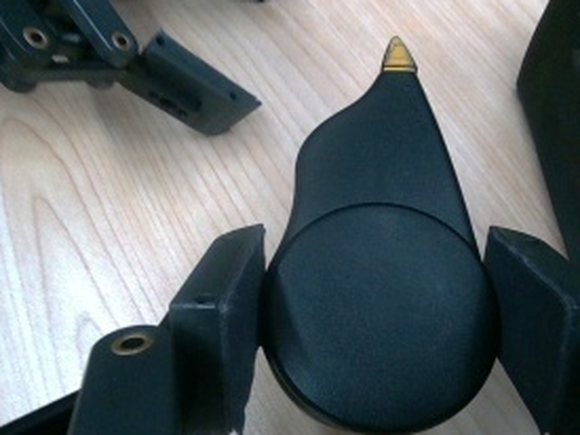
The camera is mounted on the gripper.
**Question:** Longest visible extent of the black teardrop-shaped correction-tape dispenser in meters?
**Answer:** 0.060 m.

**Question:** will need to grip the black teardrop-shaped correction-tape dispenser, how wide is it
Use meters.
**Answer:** 0.039 m.

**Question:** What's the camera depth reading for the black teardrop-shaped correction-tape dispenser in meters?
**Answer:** 0.078 m.

